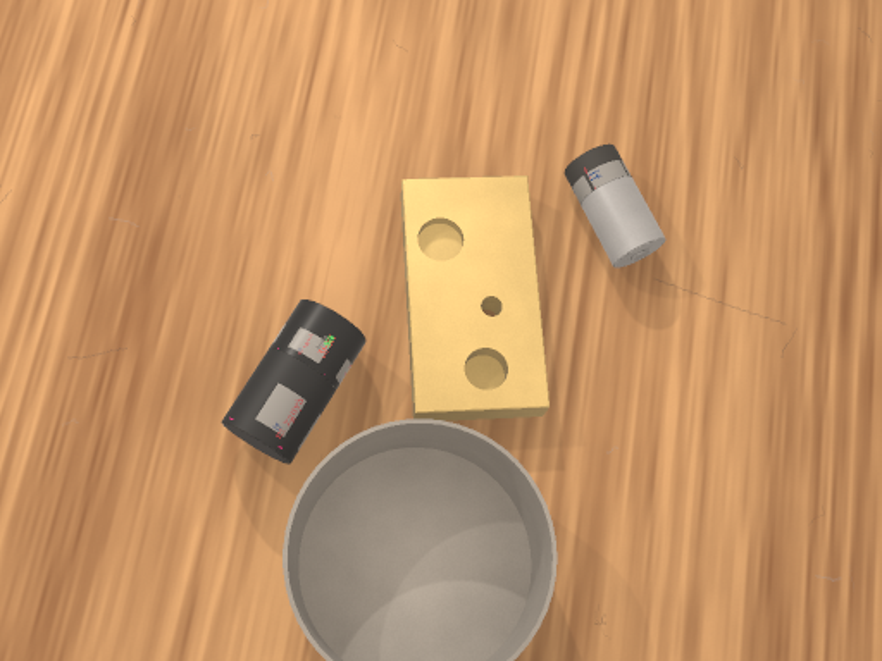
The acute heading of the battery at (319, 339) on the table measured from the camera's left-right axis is 61°.
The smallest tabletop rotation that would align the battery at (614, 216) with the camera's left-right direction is 65°.
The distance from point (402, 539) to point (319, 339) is 90 mm.
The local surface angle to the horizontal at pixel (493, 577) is 0°.
